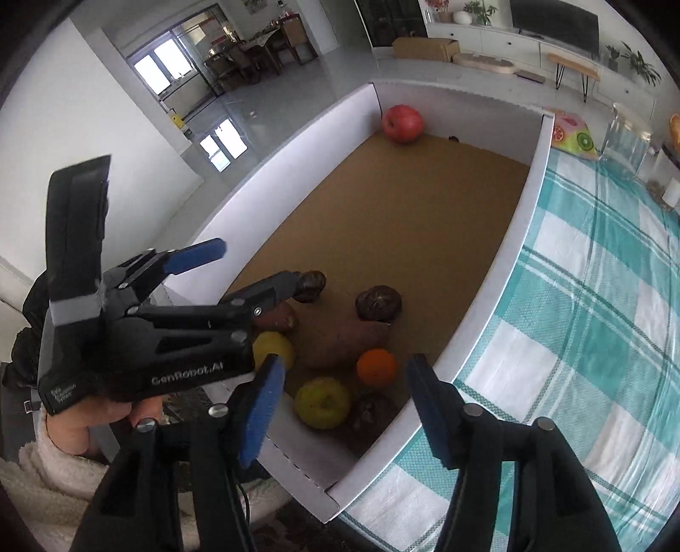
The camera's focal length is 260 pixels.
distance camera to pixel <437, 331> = 24.4 centimetres
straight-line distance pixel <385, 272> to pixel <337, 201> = 14.1 centimetres
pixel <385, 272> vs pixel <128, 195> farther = pixel <128, 195>
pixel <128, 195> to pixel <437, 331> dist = 198.8 centimetres
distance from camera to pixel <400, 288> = 27.5 centimetres
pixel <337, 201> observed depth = 36.0 centimetres
